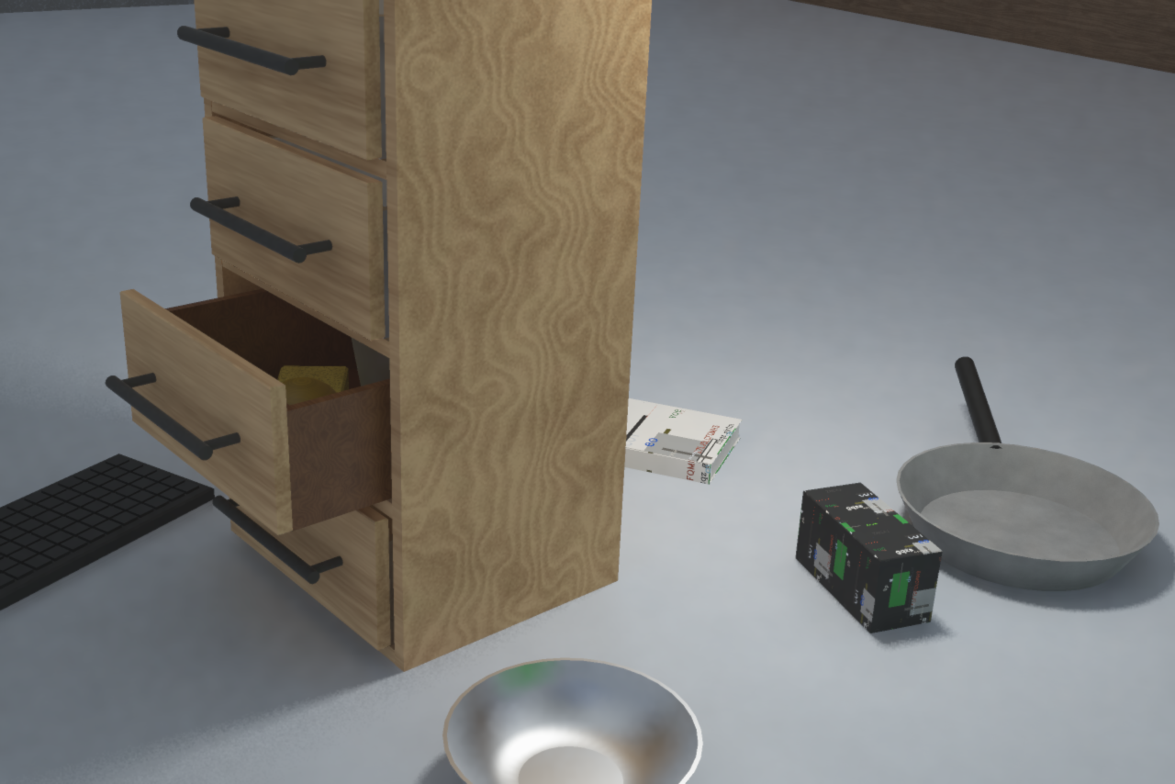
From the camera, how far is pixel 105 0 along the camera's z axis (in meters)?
4.131

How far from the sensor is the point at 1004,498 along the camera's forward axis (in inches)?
54.51

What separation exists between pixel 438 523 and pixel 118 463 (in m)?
0.459

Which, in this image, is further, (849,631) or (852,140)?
(852,140)

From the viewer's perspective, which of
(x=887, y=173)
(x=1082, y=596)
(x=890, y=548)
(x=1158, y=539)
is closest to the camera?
(x=890, y=548)

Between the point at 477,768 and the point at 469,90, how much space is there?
46.6cm

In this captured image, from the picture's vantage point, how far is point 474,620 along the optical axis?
1.108 metres

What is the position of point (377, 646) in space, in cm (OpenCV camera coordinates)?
(-16.4, 20.0, 107.3)

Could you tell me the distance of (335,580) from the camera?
1.102m

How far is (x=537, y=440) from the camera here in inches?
42.85

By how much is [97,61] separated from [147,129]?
2.555 feet

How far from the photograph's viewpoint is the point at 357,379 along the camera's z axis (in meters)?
1.234

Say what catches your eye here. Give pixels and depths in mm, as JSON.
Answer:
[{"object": "box", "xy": [867, 556], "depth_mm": 1141}]

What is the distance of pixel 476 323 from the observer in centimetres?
100.6

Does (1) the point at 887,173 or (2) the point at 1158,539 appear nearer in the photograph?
(2) the point at 1158,539

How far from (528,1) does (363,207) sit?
0.597ft

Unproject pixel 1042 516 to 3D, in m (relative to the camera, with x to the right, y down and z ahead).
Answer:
(0.449, 0.123, 1.351)

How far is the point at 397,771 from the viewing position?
965 mm
